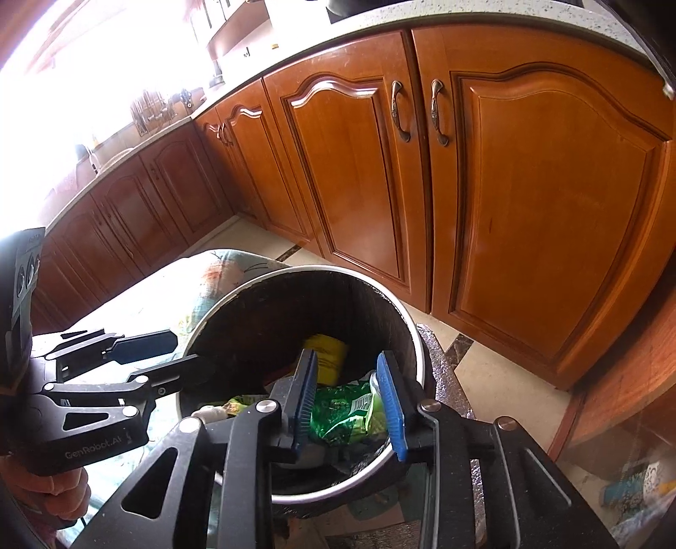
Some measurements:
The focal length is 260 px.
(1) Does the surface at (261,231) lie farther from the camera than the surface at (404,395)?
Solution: Yes.
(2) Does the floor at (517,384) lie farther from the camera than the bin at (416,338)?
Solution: Yes.
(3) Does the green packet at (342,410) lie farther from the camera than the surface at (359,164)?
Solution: No.
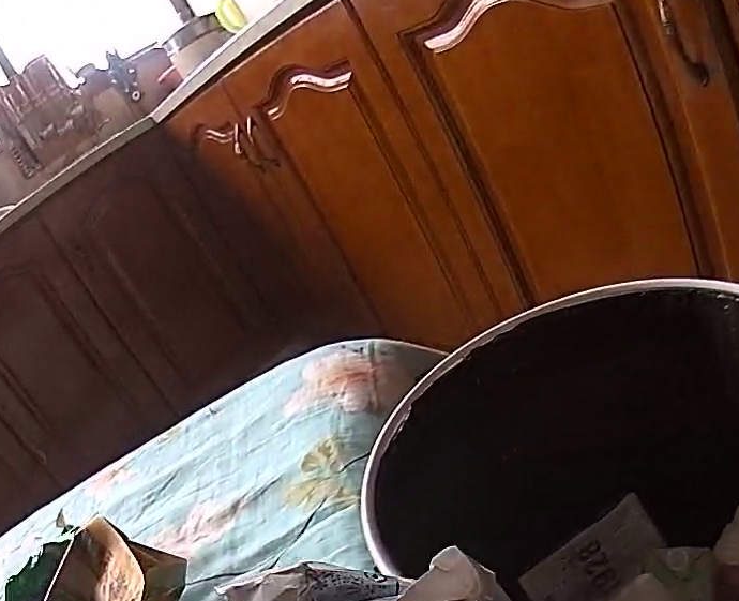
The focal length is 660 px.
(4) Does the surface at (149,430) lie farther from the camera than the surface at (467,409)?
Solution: Yes.
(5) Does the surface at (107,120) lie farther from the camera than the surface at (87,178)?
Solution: Yes.
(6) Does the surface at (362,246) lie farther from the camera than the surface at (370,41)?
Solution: Yes.
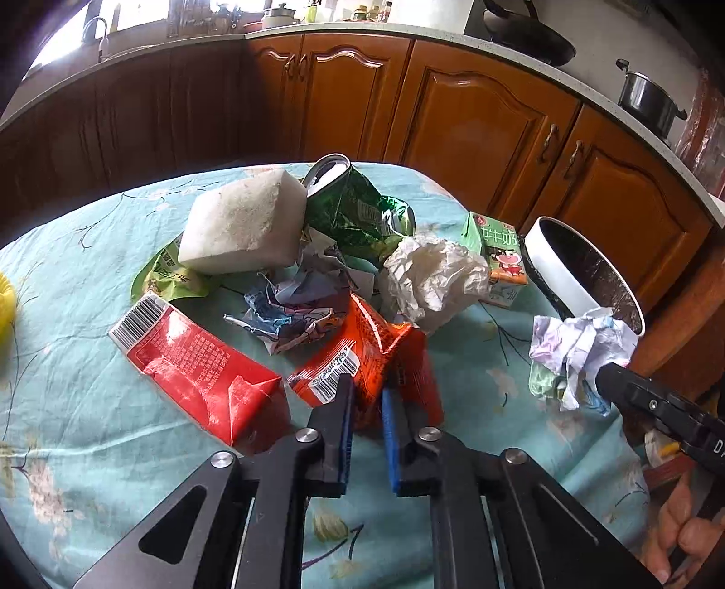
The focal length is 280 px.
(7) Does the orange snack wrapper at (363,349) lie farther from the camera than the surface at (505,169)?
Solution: No.
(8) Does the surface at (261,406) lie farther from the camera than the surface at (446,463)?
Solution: Yes.
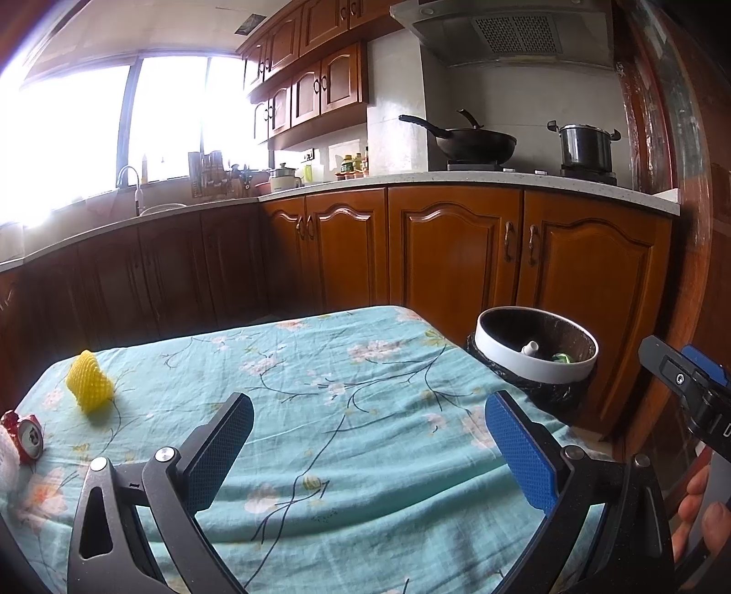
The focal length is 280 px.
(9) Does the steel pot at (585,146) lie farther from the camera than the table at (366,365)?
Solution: Yes.
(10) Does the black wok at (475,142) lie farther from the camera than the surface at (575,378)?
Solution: Yes.
